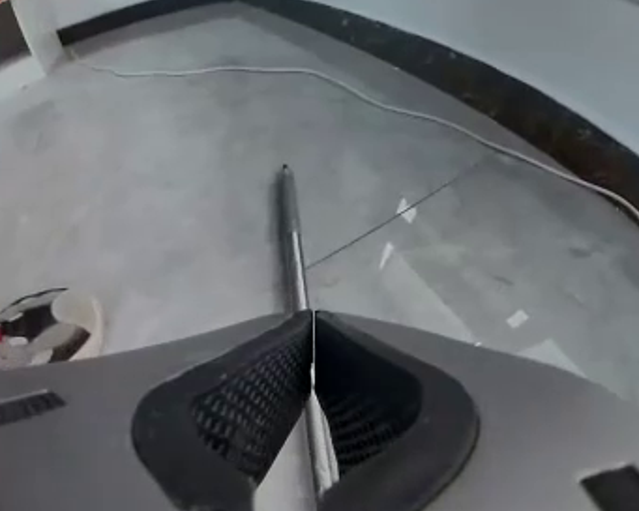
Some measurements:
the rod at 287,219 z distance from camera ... 13 inches.
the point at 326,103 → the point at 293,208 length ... 10 inches.
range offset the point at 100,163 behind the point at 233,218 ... 2 inches.
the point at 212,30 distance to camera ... 29 inches.
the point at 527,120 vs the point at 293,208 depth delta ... 2 inches.
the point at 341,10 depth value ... 22 inches.
